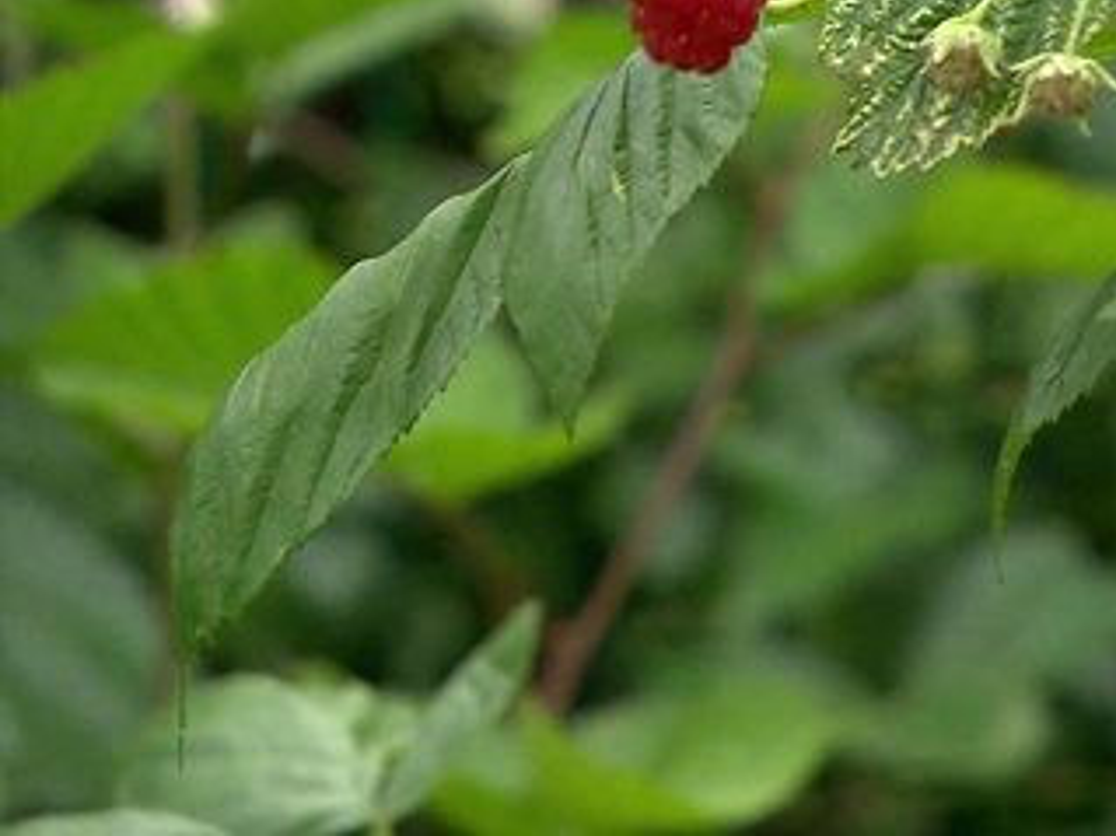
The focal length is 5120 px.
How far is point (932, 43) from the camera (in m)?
0.506
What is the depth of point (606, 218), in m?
0.510
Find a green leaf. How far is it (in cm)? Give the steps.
Pixel: (439, 320)
Endpoints: (173, 564), (753, 54)
Size in pixels = √((753 - 173)² + (564 - 54)²) = 772 px
Real size ≈ 7.9 cm
Depth = focal length × real size / size in pixels = 5120 × 7.9 / 772 = 52.4 cm
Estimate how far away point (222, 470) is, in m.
0.532
